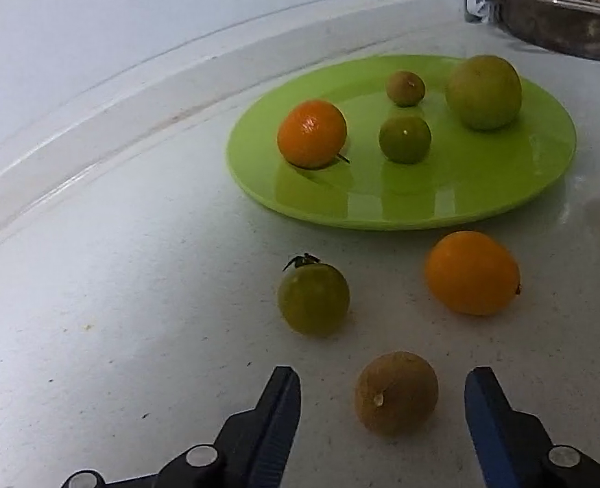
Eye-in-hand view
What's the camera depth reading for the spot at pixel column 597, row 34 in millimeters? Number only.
309
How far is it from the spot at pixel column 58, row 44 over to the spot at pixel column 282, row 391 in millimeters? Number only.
339
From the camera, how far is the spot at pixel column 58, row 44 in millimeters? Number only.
281
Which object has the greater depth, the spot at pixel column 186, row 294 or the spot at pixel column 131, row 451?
spot at pixel column 186, row 294
